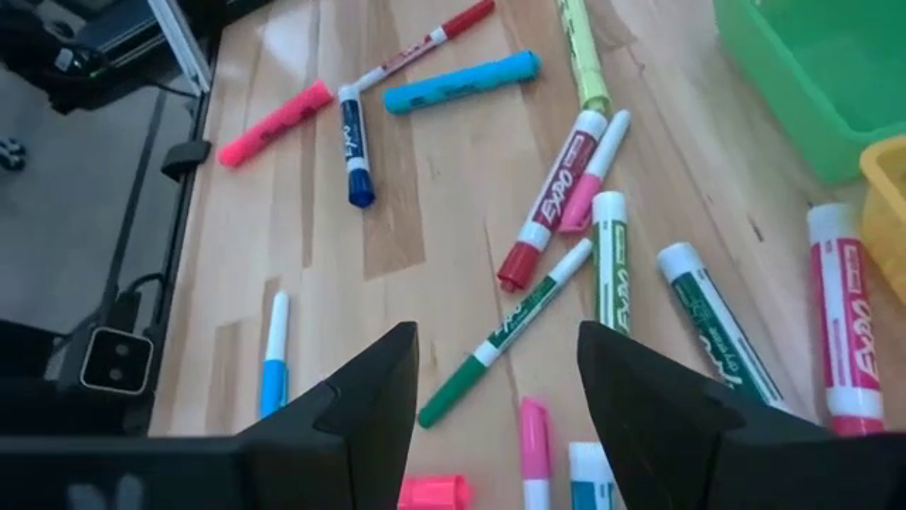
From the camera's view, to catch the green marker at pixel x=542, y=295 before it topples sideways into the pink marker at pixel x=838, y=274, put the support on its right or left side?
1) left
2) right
2
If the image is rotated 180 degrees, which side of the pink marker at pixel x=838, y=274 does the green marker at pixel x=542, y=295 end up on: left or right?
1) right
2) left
1
